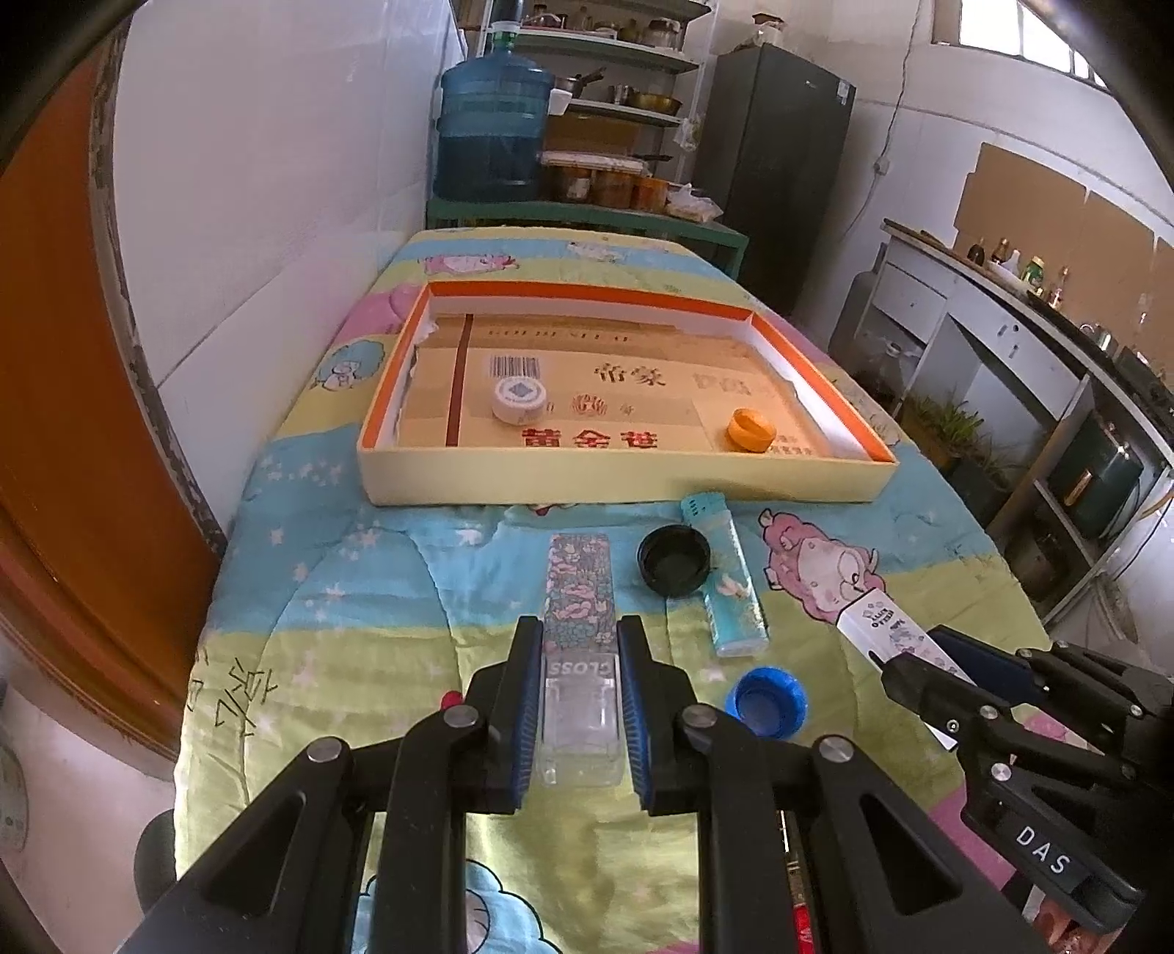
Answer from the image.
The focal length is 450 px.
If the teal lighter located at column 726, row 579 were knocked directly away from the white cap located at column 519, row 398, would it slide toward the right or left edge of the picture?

right

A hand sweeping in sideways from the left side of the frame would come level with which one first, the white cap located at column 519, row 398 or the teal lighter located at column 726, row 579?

the white cap

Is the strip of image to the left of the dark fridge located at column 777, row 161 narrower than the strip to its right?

no

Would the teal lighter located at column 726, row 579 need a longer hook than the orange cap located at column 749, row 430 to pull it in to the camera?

no

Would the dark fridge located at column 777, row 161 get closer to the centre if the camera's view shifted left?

no

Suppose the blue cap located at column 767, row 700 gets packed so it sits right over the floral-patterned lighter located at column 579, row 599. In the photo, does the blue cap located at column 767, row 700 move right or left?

left

